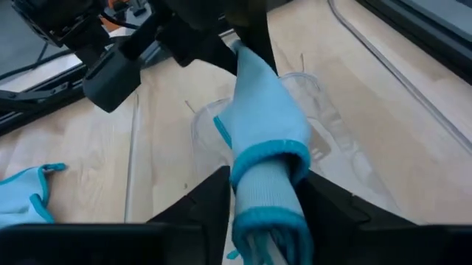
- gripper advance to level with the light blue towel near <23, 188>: 15 centimeters
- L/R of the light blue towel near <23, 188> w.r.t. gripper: Left
